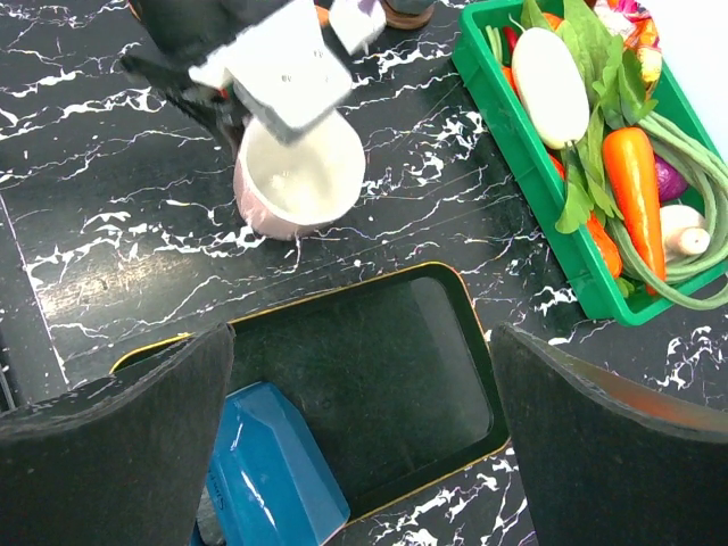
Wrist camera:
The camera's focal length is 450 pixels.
1. Should the gripper move right or left so that it ends up closer to the cup?
Left
2. Say right or left: where is the tray seen at (380,358) relative to the gripper jaws in the photo?
Right
3. Picture the gripper moving 6.5 centimetres forward the way it points: would its fingertips end up past the tray seen at (380,358)?
No
4. Would going 9.5 centimetres forward take the gripper's fingertips beyond the cup?
No
5. Which vertical direction in the frame gets the tray seen at (380,358) over to the cup?
Up
